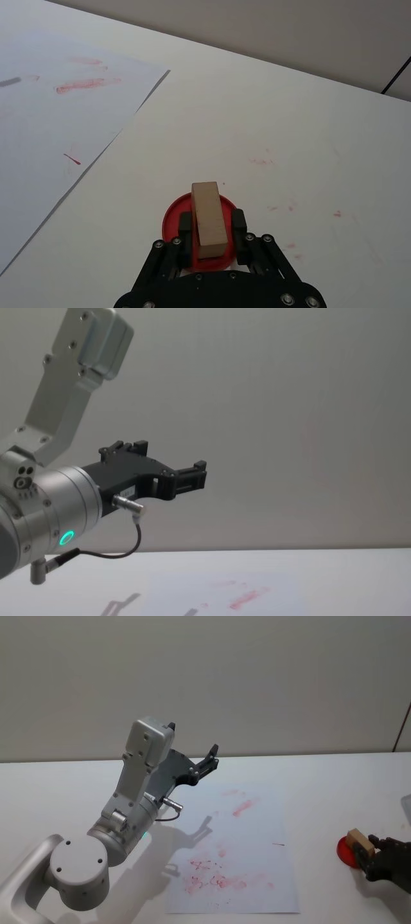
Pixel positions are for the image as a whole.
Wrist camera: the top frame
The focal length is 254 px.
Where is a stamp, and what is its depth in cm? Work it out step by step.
Location: (206, 199)
Edges: (196, 221), (222, 218)
Size in pixels = sqrt((222 - 196)**2 + (221 - 218)**2) = 26 px
True size ~ 1.7 cm
Distance from the camera = focal length * true size / size in pixels = 254 * 1.7 / 26 = 16.6 cm
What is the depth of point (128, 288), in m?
0.170
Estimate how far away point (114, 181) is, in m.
0.221
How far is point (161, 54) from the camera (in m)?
0.351
